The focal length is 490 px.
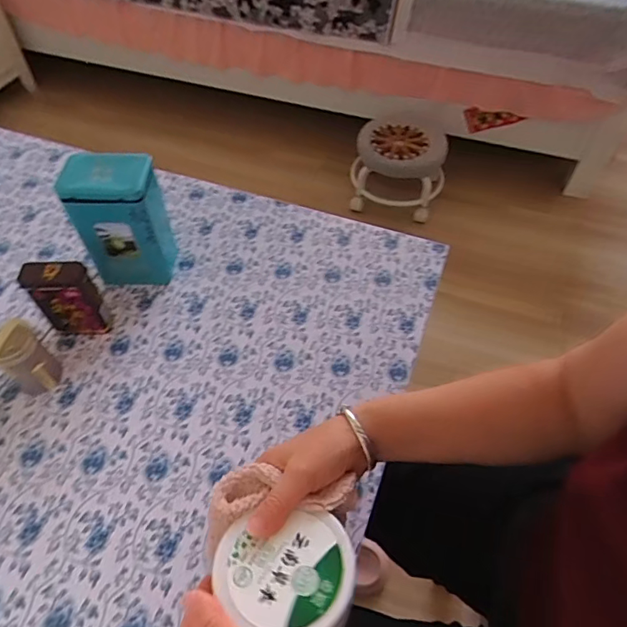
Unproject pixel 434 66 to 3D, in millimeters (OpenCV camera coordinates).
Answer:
(361, -737, 1461)

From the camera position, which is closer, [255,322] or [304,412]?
[304,412]

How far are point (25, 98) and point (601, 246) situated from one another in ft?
7.321

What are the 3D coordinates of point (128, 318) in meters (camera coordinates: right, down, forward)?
(-0.213, 0.006, 0.559)

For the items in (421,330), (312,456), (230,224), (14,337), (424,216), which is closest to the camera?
(312,456)

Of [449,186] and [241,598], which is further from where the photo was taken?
[449,186]

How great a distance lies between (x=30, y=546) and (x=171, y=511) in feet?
0.390

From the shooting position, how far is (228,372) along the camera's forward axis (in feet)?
1.698

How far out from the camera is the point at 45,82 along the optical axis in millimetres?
1967

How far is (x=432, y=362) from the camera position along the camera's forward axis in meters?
1.189

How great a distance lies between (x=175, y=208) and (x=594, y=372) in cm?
54.2

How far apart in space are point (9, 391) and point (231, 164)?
1370mm

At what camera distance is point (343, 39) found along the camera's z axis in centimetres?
147.8

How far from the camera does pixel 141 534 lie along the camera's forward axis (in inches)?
16.53

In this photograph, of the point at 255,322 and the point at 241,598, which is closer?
the point at 241,598

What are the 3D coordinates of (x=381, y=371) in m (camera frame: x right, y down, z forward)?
(0.073, 0.063, 0.523)

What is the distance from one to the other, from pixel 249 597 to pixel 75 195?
15.49 inches

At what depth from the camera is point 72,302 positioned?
0.494m

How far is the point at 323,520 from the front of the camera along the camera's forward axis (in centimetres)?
33.7

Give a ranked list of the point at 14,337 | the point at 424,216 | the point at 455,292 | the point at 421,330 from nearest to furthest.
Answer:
the point at 14,337, the point at 421,330, the point at 455,292, the point at 424,216

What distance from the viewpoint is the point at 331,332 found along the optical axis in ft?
1.812

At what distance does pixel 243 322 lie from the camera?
55.8 cm

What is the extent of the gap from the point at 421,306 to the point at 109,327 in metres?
0.362
